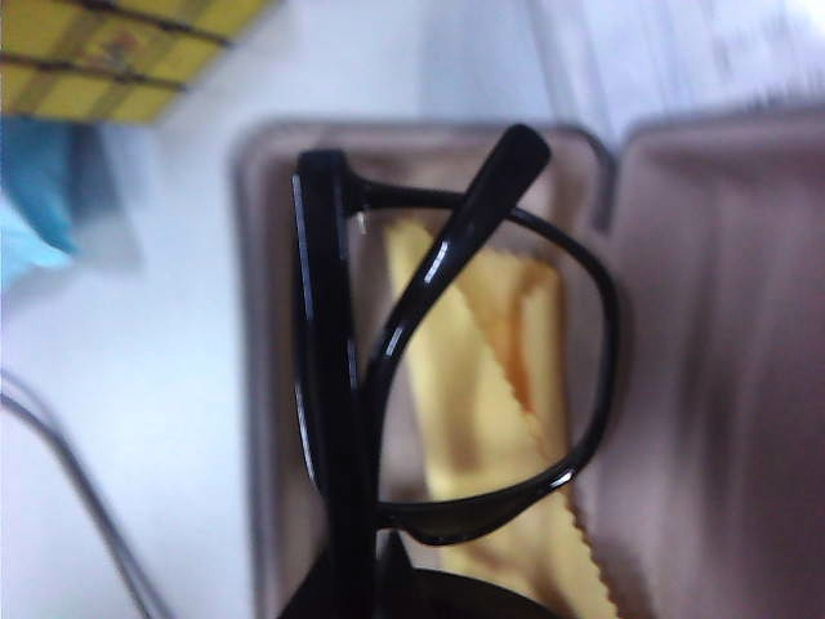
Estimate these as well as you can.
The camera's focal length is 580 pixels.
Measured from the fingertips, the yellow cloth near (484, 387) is 33mm away.
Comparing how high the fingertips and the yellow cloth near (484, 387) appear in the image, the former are lower.
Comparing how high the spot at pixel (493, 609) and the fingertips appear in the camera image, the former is lower.
